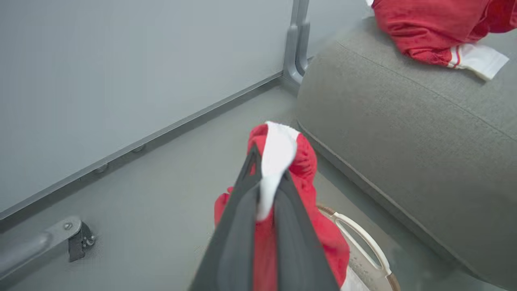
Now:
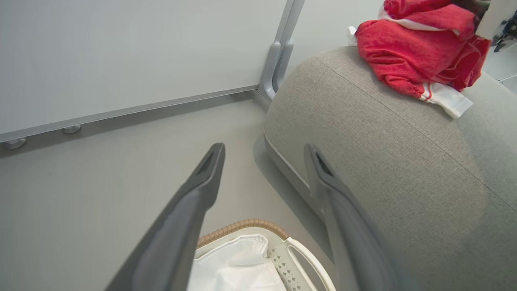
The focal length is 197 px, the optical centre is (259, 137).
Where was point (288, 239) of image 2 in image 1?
[335, 214]
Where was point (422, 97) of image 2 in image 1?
[450, 64]
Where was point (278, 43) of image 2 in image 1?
[294, 26]
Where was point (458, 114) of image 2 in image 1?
[490, 77]
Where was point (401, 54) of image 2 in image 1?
[423, 22]
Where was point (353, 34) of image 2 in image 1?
[370, 6]
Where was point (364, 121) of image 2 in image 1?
[392, 98]
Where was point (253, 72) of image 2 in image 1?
[275, 60]
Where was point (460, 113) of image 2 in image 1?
[492, 74]
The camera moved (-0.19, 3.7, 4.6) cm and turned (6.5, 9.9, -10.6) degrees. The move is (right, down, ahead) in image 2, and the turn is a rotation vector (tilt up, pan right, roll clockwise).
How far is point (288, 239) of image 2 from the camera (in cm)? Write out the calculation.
Same point in image 1: (335, 214)
Lens distortion: small
Corrected for the turn = (335, 214) rotated by (-6.5, -9.9, 10.6) degrees = (284, 247)
Shift in y = 247 − 239 = 8 px, too small to triangulate
Estimated depth ≈ 29.5 cm
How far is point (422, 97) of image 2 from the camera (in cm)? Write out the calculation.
Same point in image 1: (450, 64)
Lens distortion: too large to triangulate
Estimated depth ≈ 29.5 cm
